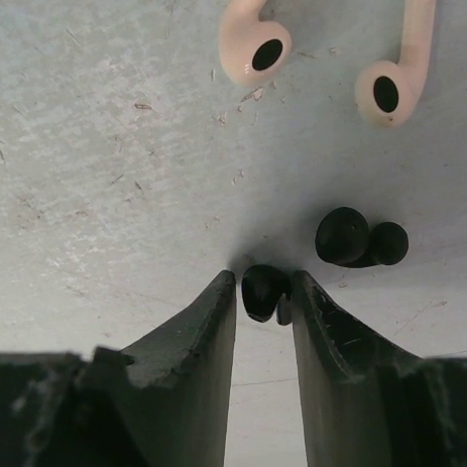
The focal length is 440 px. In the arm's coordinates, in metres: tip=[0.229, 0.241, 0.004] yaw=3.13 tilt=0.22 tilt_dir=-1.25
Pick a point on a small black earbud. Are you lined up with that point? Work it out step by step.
Small black earbud: at (267, 284)
Going straight down, the gripper lands at: (261, 277)
Error right in the picture: about 0.003 m
Error up in the picture: about 0.003 m
Picture right, in the arm's axes = (cos(yaw), sin(yaw)) = (cos(3.13), sin(3.13)) = (-1.000, 0.012)
Picture up, in the arm's axes = (-sin(yaw), cos(yaw)) = (-0.012, -1.000)
Move = error right * picture right + error up * picture up = 0.003 * (-1.000, 0.012) + 0.003 * (-0.012, -1.000) = (-0.003, -0.003) m
Goal = tip + move = (0.229, 0.241) + (-0.003, -0.003) = (0.226, 0.238) m
Length of the move = sqrt((-0.003)^2 + (-0.003)^2) = 0.004 m
Lined up (within 0.02 m)? 0.004 < 0.02, so yes
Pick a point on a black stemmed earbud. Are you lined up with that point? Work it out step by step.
Black stemmed earbud: at (353, 247)
Going straight down, the gripper lands at: (261, 277)
Error right in the picture: about 0.028 m
Error up in the picture: about 0.025 m
Picture right, in the arm's axes = (cos(yaw), sin(yaw)) = (cos(3.13), sin(3.13)) = (-1.000, 0.012)
Picture up, in the arm's axes = (-sin(yaw), cos(yaw)) = (-0.012, -1.000)
Move = error right * picture right + error up * picture up = 0.028 * (-1.000, 0.012) + 0.025 * (-0.012, -1.000) = (-0.028, -0.025) m
Goal = tip + move = (0.229, 0.241) + (-0.028, -0.025) = (0.201, 0.216) m
Length of the move = sqrt((-0.028)^2 + (-0.025)^2) = 0.038 m
Lined up (within 0.02 m)? 0.038 >= 0.02, so no
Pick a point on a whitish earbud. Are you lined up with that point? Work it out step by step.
Whitish earbud: at (255, 42)
Going straight down, the gripper lands at: (261, 277)
Error right in the picture: about 0.002 m
Error up in the picture: about 0.083 m
Picture right, in the arm's axes = (cos(yaw), sin(yaw)) = (cos(3.13), sin(3.13)) = (-1.000, 0.012)
Picture up, in the arm's axes = (-sin(yaw), cos(yaw)) = (-0.012, -1.000)
Move = error right * picture right + error up * picture up = 0.002 * (-1.000, 0.012) + 0.083 * (-0.012, -1.000) = (-0.003, -0.083) m
Goal = tip + move = (0.229, 0.241) + (-0.003, -0.083) = (0.226, 0.158) m
Length of the move = sqrt((-0.003)^2 + (-0.083)^2) = 0.083 m
Lined up (within 0.02 m)? 0.083 >= 0.02, so no
